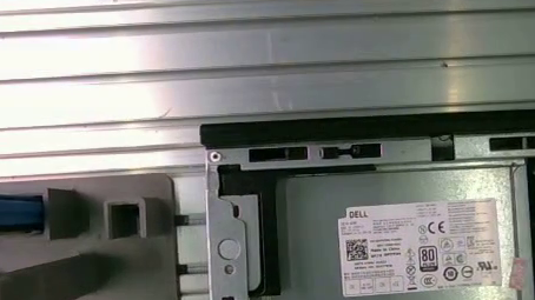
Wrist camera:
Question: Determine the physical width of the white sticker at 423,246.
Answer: 1.6 inches

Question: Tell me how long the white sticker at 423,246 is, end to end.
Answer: 3.0 inches

